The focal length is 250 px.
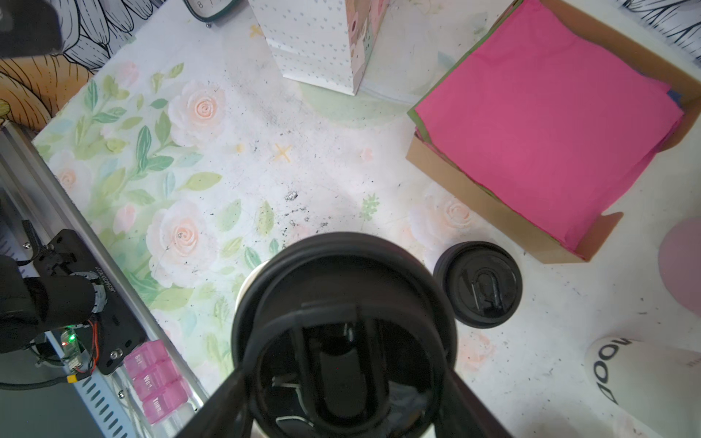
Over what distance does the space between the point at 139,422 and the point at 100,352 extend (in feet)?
0.33

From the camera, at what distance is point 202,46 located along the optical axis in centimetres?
37.4

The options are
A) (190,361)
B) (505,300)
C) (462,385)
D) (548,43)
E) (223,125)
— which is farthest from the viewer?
(223,125)

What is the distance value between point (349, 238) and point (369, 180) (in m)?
0.25

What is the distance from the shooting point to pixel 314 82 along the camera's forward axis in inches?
13.32

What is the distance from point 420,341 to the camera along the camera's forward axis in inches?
3.06

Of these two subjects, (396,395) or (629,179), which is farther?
(629,179)

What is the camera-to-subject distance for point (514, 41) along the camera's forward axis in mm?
280

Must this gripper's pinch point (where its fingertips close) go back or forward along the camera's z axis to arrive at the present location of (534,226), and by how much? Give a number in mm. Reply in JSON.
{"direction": "forward", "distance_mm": 150}

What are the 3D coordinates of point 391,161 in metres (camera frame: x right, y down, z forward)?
(0.062, -0.083, 0.325)

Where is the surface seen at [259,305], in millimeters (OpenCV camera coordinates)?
(-31, 27, 91)

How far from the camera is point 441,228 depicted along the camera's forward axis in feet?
1.01

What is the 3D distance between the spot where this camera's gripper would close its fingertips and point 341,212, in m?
0.24

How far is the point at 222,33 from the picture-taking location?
37.3 cm

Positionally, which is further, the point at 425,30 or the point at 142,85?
the point at 142,85

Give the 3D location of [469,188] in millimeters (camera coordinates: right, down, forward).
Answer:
(138, -41, 269)

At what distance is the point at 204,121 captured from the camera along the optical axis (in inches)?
14.15

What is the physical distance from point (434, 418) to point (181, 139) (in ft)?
1.40

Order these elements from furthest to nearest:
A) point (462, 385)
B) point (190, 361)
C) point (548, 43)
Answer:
1. point (190, 361)
2. point (548, 43)
3. point (462, 385)

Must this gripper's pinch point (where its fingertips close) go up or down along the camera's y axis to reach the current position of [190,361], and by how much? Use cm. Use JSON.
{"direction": "down", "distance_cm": 11.3}

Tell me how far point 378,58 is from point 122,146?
398 mm

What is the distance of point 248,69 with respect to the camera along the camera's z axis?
361 mm

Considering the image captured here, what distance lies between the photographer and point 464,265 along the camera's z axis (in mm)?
263

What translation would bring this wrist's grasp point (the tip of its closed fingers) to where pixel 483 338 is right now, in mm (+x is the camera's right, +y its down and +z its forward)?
(164, 70, 195)

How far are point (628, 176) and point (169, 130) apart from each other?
1.882 feet

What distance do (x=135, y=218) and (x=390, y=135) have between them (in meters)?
0.38

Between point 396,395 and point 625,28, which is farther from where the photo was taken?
point 625,28
